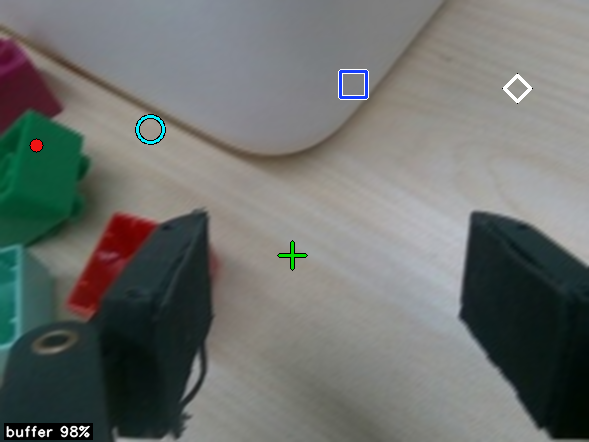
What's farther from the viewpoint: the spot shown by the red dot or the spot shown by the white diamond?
the spot shown by the white diamond
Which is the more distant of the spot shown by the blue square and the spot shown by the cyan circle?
the spot shown by the cyan circle
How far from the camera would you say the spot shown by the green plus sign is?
16.6 centimeters
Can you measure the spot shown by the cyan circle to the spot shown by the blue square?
8.5 centimeters
